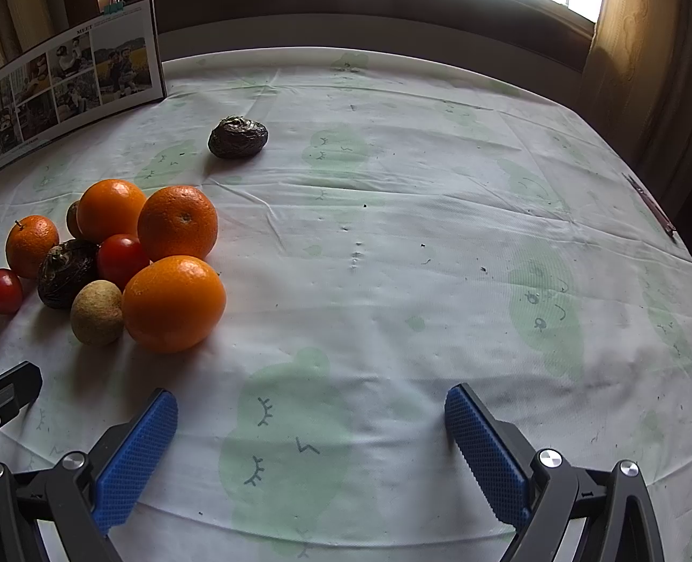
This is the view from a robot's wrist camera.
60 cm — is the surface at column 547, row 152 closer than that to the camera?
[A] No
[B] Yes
B
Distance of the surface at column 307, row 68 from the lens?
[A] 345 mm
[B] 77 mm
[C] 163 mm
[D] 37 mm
A
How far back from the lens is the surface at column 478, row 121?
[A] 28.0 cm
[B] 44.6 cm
A
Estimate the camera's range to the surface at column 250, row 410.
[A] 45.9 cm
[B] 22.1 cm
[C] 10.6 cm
C
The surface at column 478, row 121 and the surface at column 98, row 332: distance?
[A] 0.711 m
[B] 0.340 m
B
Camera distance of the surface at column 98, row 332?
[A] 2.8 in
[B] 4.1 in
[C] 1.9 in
B
